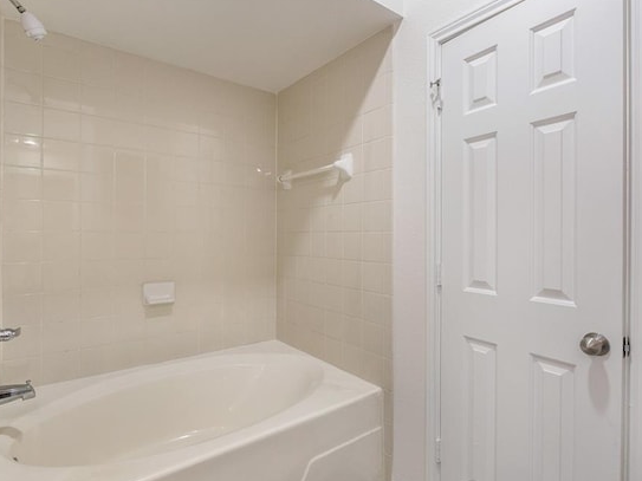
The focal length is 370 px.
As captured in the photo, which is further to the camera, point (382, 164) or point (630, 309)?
point (382, 164)

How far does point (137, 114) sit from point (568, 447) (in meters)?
2.36

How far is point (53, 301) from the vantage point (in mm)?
1774

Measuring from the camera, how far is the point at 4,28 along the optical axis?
1.66 meters

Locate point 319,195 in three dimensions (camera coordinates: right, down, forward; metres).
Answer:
(-0.01, -0.26, 2.13)

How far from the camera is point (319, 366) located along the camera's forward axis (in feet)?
6.57

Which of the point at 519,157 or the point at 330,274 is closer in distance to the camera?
the point at 519,157

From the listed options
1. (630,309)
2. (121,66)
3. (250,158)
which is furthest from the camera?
(250,158)

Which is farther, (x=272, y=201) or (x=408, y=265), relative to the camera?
(x=272, y=201)

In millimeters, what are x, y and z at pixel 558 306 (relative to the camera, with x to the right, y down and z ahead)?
(749, 209, 1141)

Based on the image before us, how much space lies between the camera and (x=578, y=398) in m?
1.10

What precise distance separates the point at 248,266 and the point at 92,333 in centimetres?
91

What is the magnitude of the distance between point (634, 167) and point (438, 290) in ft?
2.47

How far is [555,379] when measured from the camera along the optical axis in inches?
45.3

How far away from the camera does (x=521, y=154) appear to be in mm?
1226

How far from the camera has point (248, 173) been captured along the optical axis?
7.84ft

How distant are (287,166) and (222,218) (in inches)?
21.1

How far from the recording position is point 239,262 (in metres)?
2.35

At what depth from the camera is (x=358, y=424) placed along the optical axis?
64.2 inches

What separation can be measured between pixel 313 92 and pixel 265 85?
40 cm

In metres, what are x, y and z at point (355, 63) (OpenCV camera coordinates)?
(0.18, -0.91, 1.89)

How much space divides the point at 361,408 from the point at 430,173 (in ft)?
3.54

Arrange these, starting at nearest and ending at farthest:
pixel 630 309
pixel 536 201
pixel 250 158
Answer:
pixel 630 309 → pixel 536 201 → pixel 250 158
